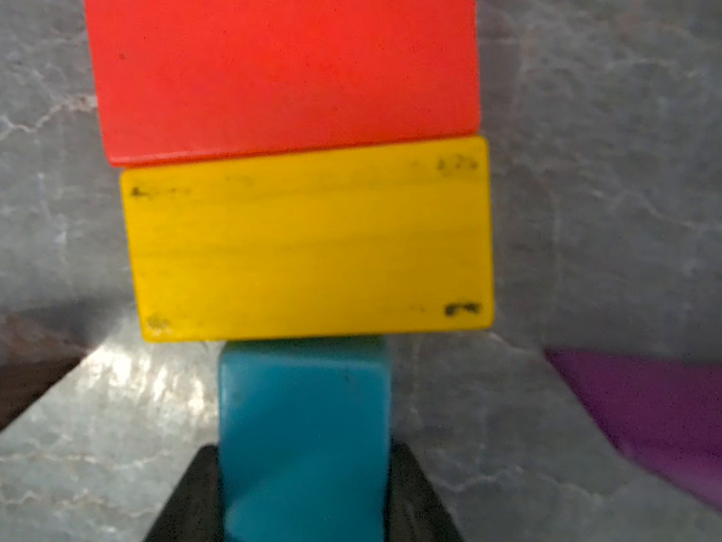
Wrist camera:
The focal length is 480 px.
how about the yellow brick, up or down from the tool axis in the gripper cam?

Up.

